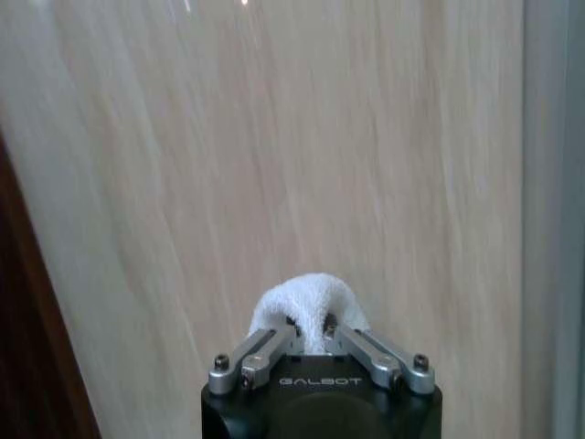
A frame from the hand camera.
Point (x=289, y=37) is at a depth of 23.1 cm.
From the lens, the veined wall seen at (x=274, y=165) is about 24.8 cm away.
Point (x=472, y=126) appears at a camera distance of 23.8 cm.
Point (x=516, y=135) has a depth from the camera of 23.8 cm.
